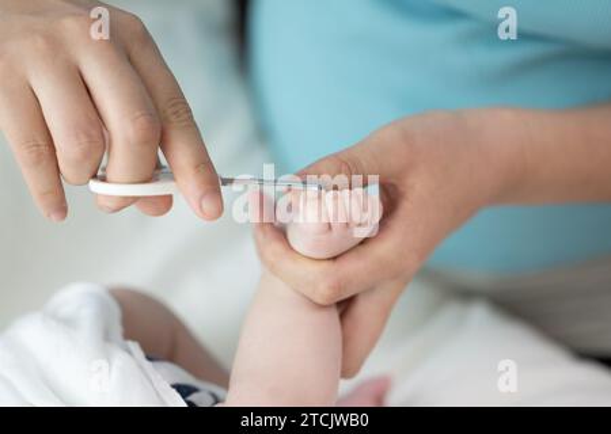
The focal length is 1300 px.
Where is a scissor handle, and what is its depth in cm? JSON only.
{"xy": [136, 190], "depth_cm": 51.6}
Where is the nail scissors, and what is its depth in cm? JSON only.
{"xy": [169, 183], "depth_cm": 52.1}
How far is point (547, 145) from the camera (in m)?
0.660
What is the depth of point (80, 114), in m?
0.504
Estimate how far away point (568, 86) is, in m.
0.727
